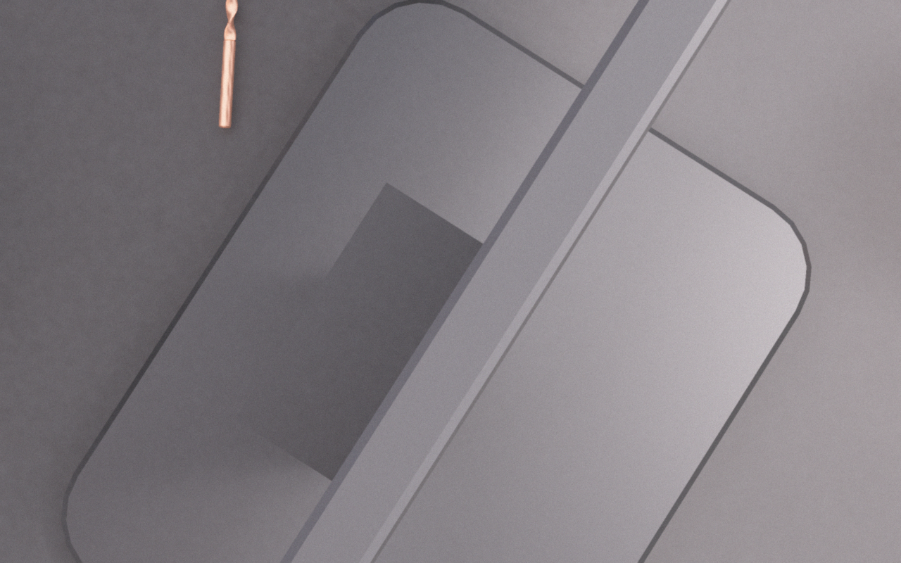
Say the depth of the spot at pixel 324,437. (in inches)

Somewhere near 16.4 in.

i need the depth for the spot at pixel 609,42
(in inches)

27.7 in or so.

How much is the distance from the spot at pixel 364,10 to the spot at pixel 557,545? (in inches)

Looks like 7.3 in.

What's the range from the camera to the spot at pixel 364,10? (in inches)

27.7 in, roughly.

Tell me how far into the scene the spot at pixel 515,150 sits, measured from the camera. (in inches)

Roughly 27.2 in from the viewpoint.

